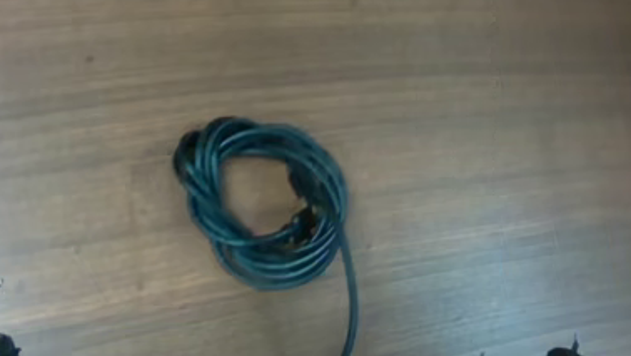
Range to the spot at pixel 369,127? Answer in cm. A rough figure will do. 45 centimetres
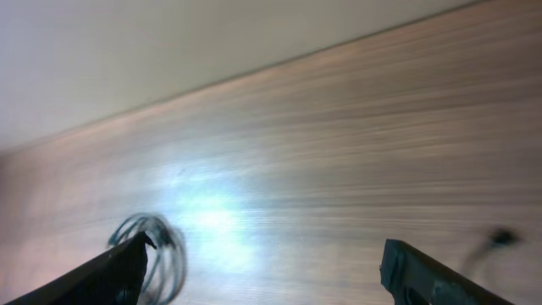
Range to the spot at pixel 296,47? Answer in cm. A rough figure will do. 43 centimetres
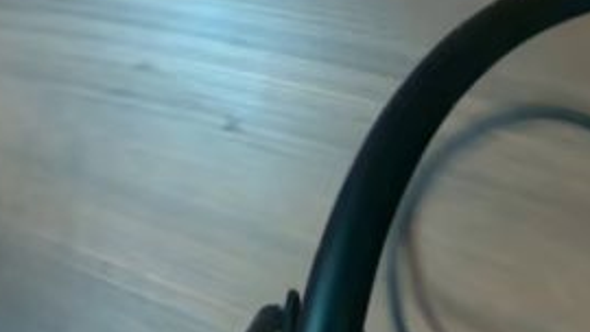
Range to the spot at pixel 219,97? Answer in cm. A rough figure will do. 40 centimetres
